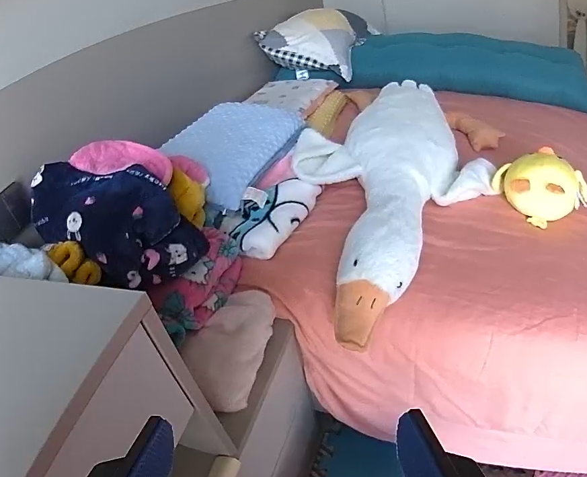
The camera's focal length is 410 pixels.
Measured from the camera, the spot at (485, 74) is 57.5 inches away.
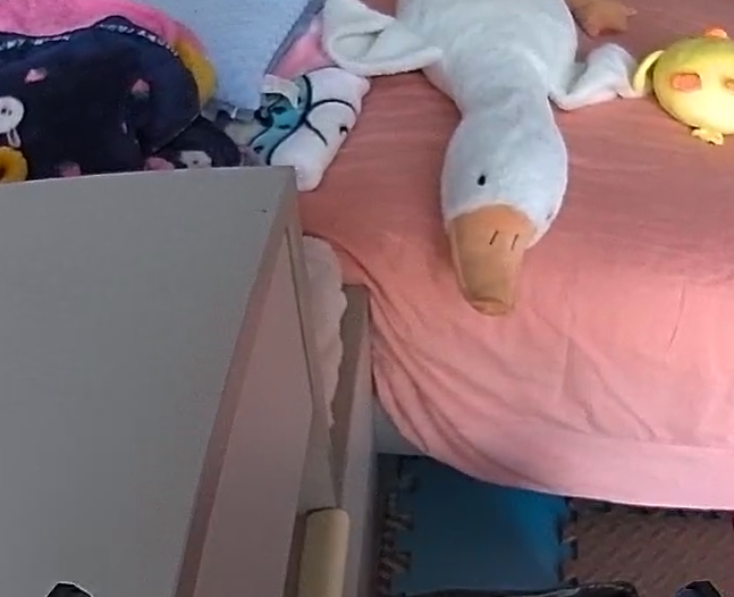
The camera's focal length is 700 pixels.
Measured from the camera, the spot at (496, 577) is 37.0 inches away.
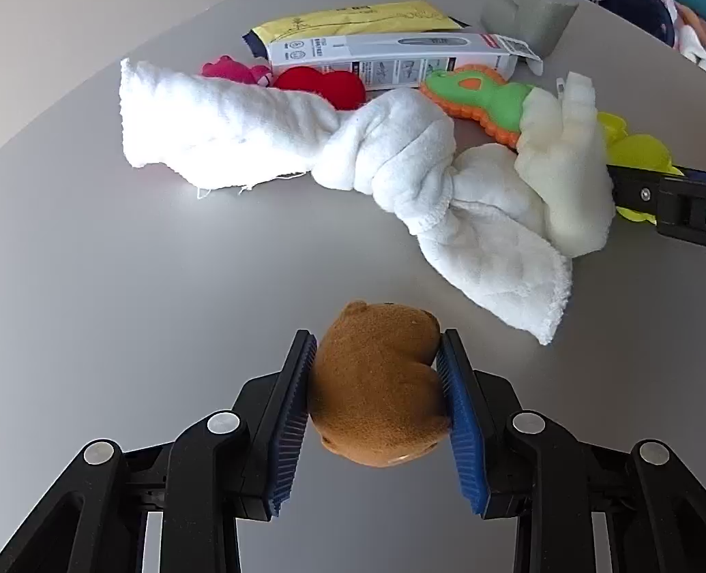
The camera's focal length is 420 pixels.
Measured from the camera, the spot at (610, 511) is 2.5 inches away.
